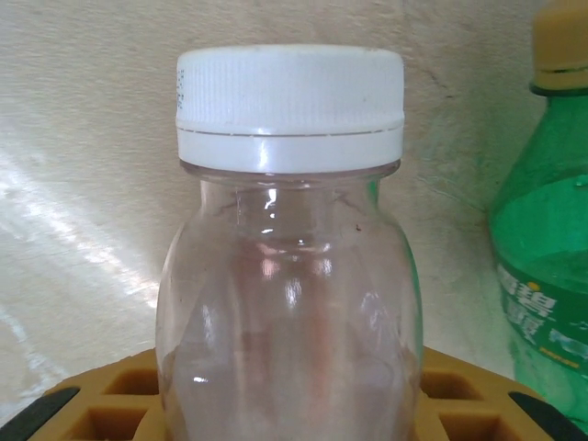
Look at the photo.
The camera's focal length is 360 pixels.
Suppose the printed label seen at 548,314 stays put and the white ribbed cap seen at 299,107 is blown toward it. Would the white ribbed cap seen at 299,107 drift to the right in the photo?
yes
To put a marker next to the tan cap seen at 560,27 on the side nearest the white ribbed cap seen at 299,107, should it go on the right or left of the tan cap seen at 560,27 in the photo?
left
